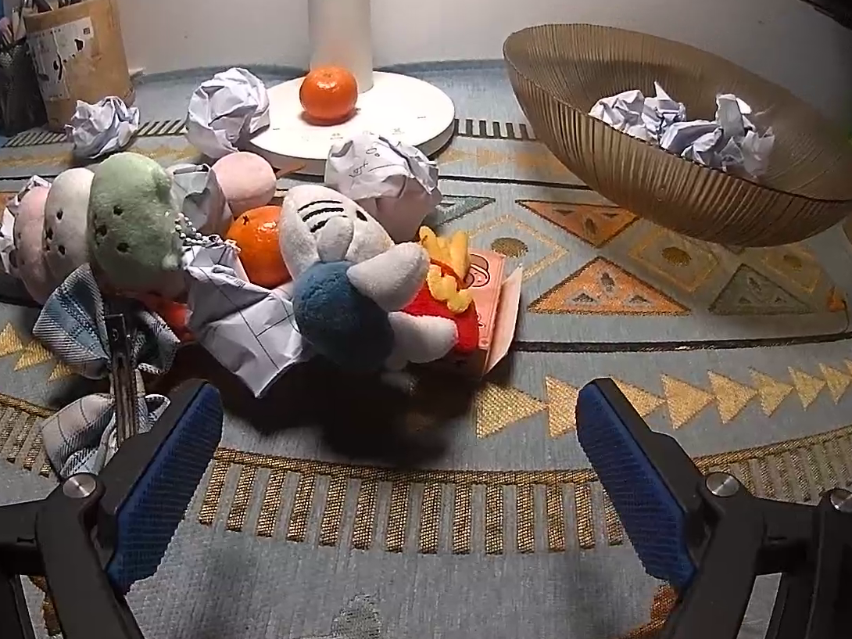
Would the orange at column 327, row 94 make it through a 1 inch-wide passage?
=> No.
Judging from the image, how far is the orange at column 327, row 94 from the plush toy at column 352, row 278? Give it in inches. Leave out the unit.
=> 8
hey which is further back, the ribbed gold bowl at column 561, row 70 or the orange at column 327, row 94
=> ribbed gold bowl
